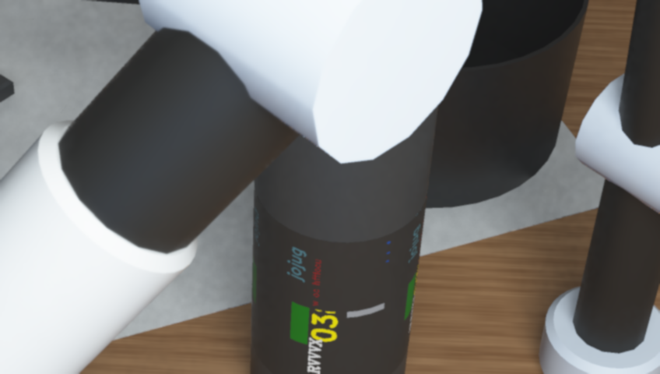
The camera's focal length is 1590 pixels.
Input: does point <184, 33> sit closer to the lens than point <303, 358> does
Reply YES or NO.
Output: YES
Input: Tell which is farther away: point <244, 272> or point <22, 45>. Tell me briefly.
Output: Point <22, 45> is the more distant one.
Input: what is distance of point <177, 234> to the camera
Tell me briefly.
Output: 38.6 centimeters or so.
